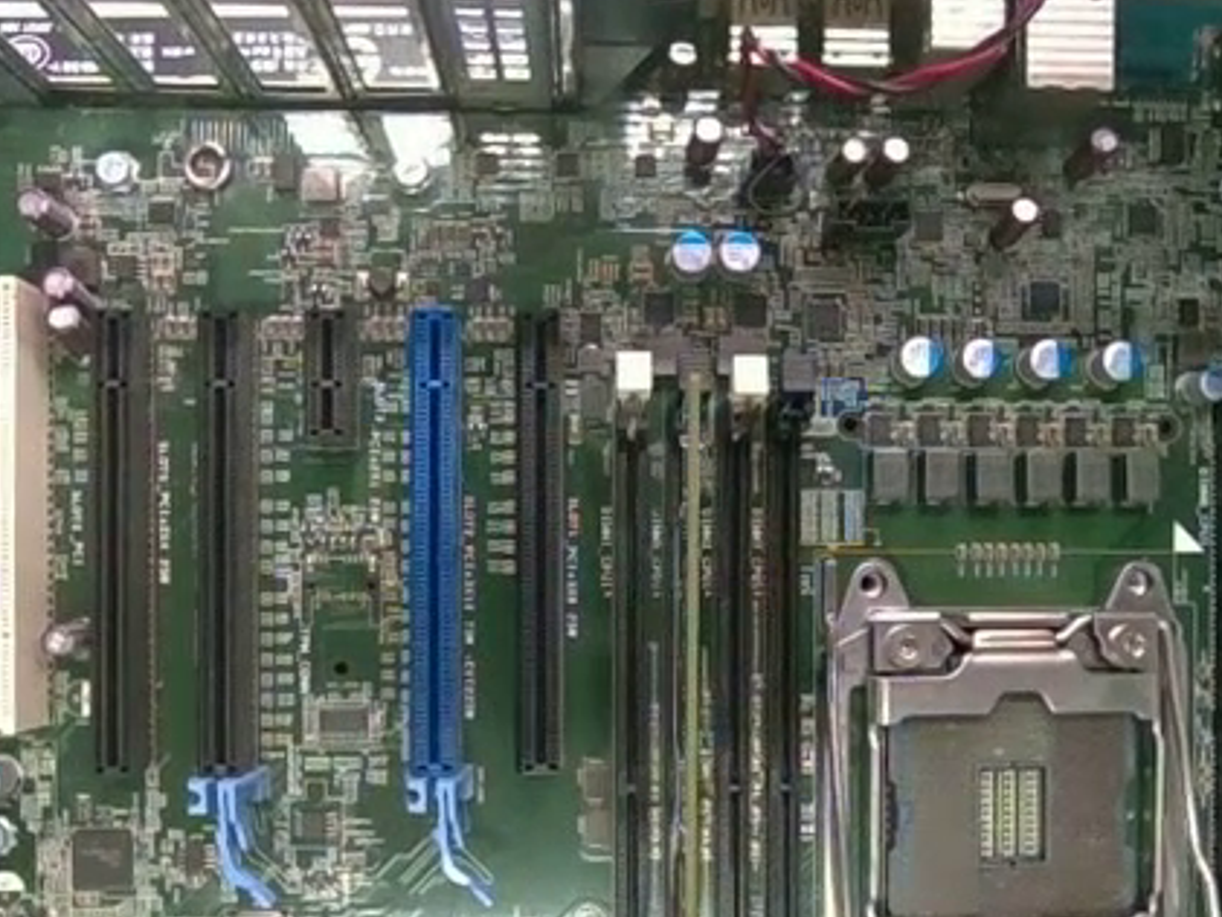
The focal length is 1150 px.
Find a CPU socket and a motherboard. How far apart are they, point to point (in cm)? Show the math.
CPU socket: at (1005, 793), depth ≈ 23.4 cm
Motherboard: at (477, 570), depth ≈ 23.2 cm
Gap in the image plane ≈ 11.7 cm
Depth gap = 23.4 − 23.2 = 0.2 cm
Distance = √(gap in the image plane² + depth gap²) = √(11.7² + 0.2²) = 11.7 cm
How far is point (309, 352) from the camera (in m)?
0.223
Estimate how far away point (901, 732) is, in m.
0.233
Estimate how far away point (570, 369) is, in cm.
23.3
